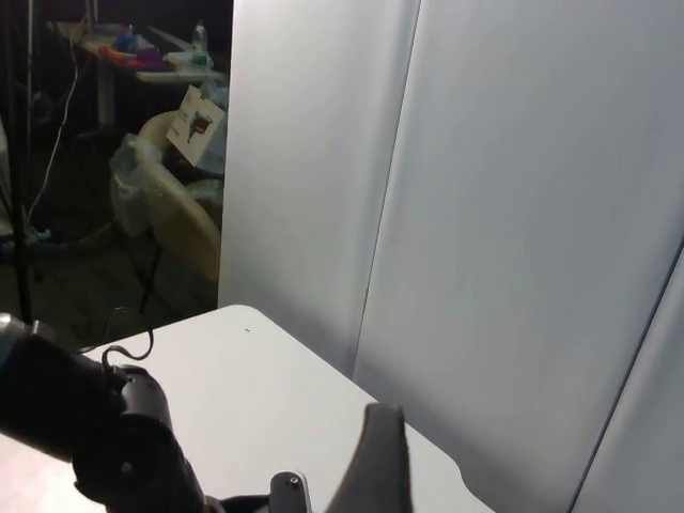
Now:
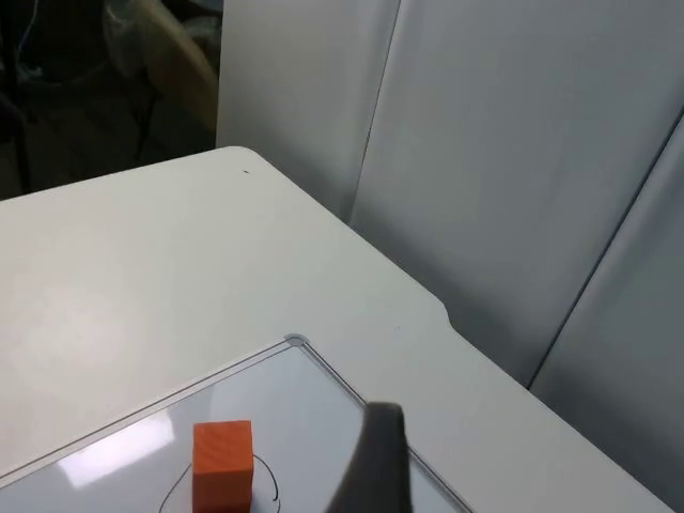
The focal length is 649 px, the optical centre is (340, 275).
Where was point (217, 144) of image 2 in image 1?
[219, 299]
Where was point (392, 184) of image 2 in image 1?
[394, 337]
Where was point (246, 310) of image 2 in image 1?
[249, 481]
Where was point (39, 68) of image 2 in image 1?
[47, 231]
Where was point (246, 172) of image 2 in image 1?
[248, 331]
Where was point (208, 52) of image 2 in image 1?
[212, 212]
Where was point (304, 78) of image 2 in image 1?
[302, 239]
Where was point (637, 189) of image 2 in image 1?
[640, 341]
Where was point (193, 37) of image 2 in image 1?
[197, 199]
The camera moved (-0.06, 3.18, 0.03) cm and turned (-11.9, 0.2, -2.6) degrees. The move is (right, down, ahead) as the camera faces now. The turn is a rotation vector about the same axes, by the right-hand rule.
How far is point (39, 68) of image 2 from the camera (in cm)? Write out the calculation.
In image 1: (47, 231)
Lens distortion: small
Corrected for the turn = (47, 231) rotated by (11.9, -0.2, 2.6) degrees = (38, 77)
Parallax in y = 77 - 68 = 9 px, too small to triangulate
Estimated depth ~ 293.6 cm
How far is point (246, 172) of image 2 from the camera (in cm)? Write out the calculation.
In image 1: (248, 331)
Lens distortion: small
Corrected for the turn = (248, 331) rotated by (11.9, -0.2, 2.6) degrees = (246, 191)
Parallax in y = 191 - 172 = 19 px
Pixels from centre = 191 - 275 = -84 px
Depth = (focal length * move down - pixels from centre * move ahead) / parallax = (649 * 3.18 - (-84) * 0.03) / 19 = (2063.82 - (-2.52)) / 19 = 2066.34 / 19 = 108.8 cm
